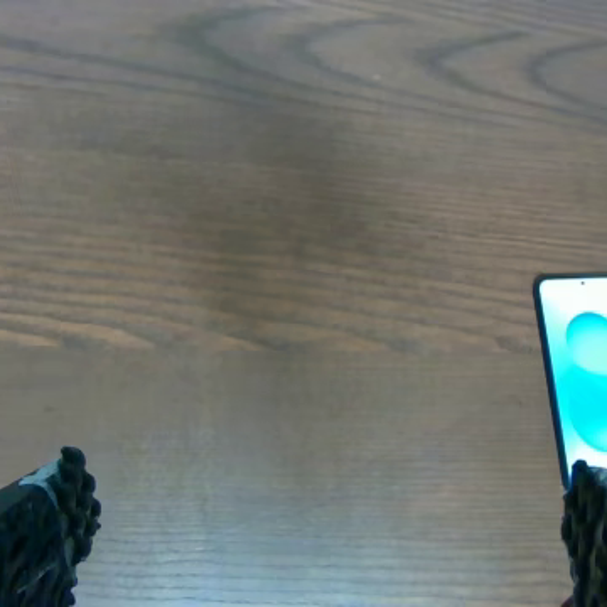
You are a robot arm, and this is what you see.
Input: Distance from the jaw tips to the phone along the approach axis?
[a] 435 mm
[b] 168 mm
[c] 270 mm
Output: c
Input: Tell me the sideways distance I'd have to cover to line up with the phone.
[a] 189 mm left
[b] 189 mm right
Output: b
